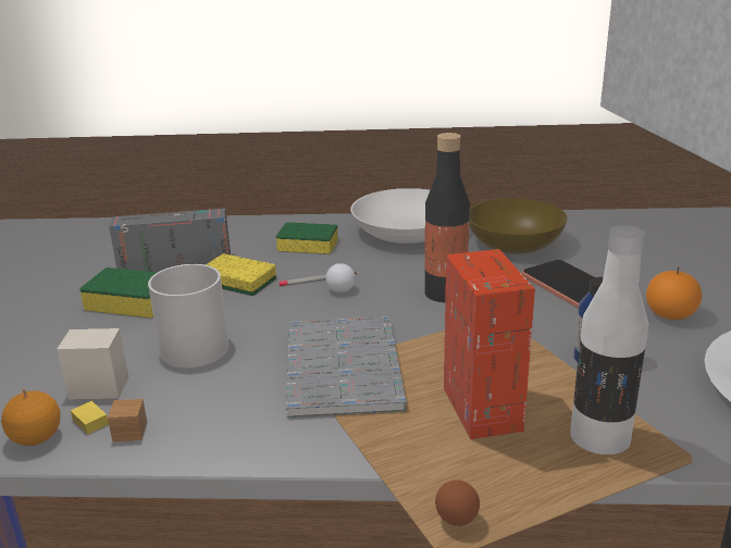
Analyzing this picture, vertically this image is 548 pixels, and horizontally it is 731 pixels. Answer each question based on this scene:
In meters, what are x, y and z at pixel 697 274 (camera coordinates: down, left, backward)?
(0.001, -0.484, -1.145)

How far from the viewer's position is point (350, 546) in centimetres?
192.9

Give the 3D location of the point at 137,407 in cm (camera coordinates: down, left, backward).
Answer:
(14.4, 24.7, -82.5)

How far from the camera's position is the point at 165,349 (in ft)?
3.115

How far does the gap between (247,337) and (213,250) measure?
0.765 feet

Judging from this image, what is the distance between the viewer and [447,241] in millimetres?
1046

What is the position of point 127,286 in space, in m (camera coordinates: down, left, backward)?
(0.018, 0.336, -1.078)

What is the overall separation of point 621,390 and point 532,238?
0.447 meters

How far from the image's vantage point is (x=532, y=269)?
115.7 centimetres

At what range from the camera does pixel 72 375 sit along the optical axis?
2.890ft

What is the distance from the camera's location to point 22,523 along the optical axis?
2.017 metres

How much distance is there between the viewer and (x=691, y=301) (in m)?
0.994

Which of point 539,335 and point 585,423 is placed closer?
point 585,423

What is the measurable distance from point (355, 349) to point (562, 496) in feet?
1.045

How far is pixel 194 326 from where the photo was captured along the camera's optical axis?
3.045 feet

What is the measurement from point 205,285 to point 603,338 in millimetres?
505

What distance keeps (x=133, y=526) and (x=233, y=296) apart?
1159 mm

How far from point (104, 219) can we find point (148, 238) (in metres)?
0.288

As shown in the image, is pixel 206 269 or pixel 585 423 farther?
pixel 206 269

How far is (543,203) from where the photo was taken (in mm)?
1280
